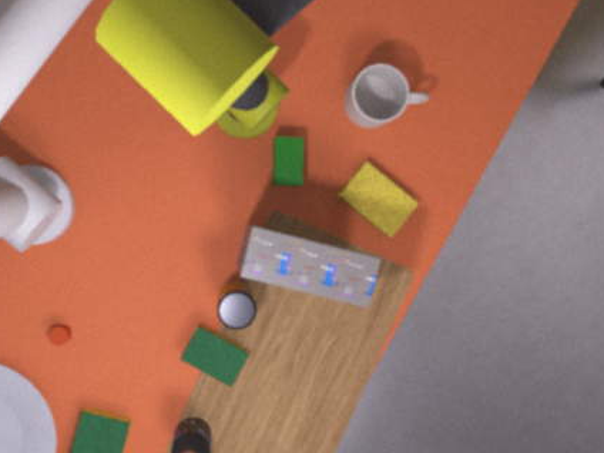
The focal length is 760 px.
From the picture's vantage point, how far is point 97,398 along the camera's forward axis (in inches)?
44.11

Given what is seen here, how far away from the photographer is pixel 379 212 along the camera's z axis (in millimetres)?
1133

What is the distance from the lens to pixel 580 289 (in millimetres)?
1942

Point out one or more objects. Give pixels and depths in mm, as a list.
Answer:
- sponge (214, 355): 1098 mm
- block (288, 161): 1099 mm
- box (306, 265): 925 mm

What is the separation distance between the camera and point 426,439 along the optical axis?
1.91 m

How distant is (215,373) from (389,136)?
1.445 feet

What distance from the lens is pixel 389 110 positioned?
1154mm

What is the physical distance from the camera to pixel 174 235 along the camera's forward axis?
1128 mm

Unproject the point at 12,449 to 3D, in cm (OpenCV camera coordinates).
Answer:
(-43.1, 33.1, 110.5)

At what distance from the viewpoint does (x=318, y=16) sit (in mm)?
1145

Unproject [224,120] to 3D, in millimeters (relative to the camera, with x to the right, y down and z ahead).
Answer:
(-112, -153, 1098)

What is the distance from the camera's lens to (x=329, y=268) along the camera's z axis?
92.8 cm
